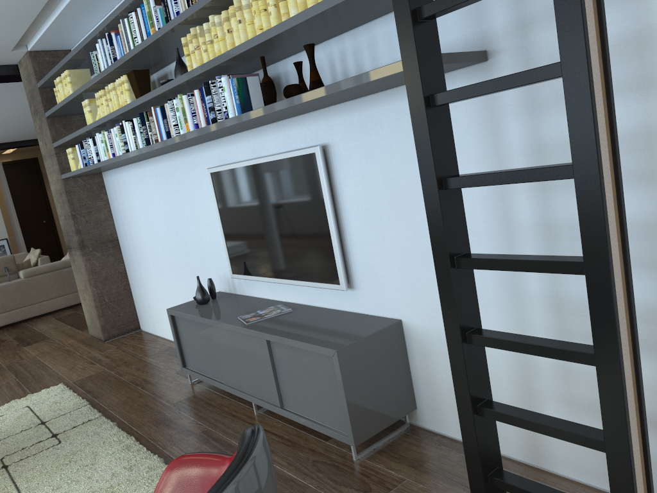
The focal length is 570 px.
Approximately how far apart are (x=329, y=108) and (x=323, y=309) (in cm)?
119

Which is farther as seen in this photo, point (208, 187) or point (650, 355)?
point (208, 187)

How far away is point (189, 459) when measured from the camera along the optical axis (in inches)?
73.0

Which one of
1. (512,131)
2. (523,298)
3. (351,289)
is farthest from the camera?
(351,289)

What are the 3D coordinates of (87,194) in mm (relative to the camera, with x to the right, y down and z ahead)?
(-2485, -533, 5868)

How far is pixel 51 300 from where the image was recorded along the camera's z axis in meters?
8.04

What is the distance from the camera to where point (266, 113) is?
2.72m

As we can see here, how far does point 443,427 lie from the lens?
2.90 metres

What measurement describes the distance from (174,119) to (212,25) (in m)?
0.75

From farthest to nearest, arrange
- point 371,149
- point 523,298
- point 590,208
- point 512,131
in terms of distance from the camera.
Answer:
point 371,149 → point 523,298 → point 512,131 → point 590,208

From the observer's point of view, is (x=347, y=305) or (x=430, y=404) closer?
(x=430, y=404)

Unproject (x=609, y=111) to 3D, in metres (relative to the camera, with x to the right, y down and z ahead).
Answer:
(0.73, -0.35, 1.48)

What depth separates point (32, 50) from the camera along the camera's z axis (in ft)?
18.1

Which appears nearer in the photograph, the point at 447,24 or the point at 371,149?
the point at 447,24

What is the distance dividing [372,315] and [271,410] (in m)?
0.85

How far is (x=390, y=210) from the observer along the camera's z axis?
281 cm

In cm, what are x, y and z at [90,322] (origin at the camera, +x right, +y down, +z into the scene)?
(-261, 83, 623)

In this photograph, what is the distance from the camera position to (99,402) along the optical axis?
430 cm

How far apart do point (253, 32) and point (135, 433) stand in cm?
255

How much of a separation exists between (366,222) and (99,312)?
4.04 metres

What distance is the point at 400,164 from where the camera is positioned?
269 centimetres

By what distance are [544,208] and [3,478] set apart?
3293 mm

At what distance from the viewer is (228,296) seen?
4.25 m
